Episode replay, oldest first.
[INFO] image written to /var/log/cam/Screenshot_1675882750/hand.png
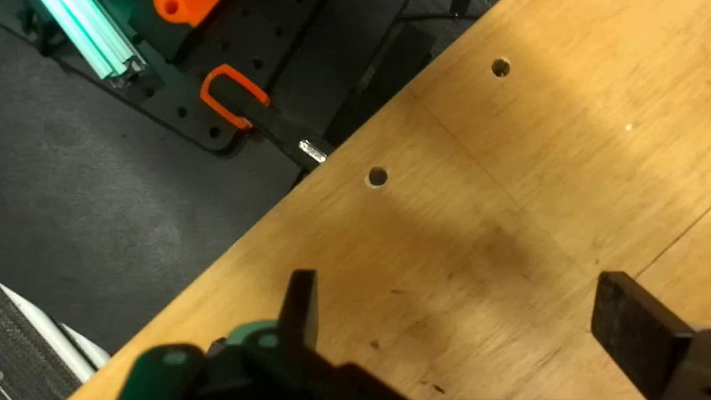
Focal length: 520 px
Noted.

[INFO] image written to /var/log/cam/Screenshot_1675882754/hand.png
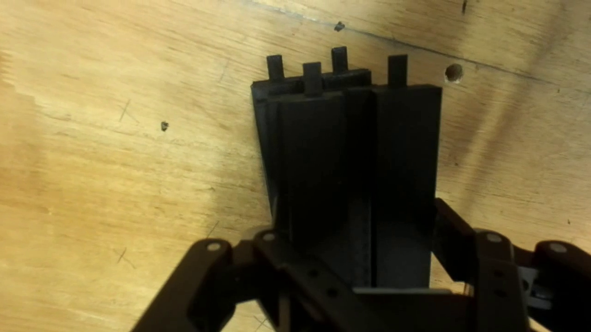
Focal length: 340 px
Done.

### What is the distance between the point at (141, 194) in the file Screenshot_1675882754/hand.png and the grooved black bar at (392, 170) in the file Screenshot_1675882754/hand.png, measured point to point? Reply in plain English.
Taking depth into account, the point at (141, 194) in the file Screenshot_1675882754/hand.png and the grooved black bar at (392, 170) in the file Screenshot_1675882754/hand.png are 15.5 cm apart.

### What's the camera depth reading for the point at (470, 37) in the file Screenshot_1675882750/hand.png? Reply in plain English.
The camera sees the point at (470, 37) in the file Screenshot_1675882750/hand.png at a depth of 25.4 cm.

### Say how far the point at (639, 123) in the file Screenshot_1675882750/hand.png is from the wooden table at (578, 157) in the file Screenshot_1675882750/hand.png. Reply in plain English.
Between the point at (639, 123) in the file Screenshot_1675882750/hand.png and the wooden table at (578, 157) in the file Screenshot_1675882750/hand.png, the distance is 3.3 cm.

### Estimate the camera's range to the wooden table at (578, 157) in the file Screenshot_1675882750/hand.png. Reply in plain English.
The wooden table at (578, 157) in the file Screenshot_1675882750/hand.png appears at a camera distance of 24.7 cm.

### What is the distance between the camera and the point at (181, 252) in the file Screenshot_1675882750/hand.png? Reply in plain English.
The z-distance from the camera to the point at (181, 252) in the file Screenshot_1675882750/hand.png is 33.4 cm.

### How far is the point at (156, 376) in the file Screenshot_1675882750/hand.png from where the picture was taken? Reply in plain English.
The point at (156, 376) in the file Screenshot_1675882750/hand.png sits 10.0 cm from the camera.

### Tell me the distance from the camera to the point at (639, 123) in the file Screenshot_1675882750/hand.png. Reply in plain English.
From where the picture was taken, the point at (639, 123) in the file Screenshot_1675882750/hand.png is about 24.7 cm away.

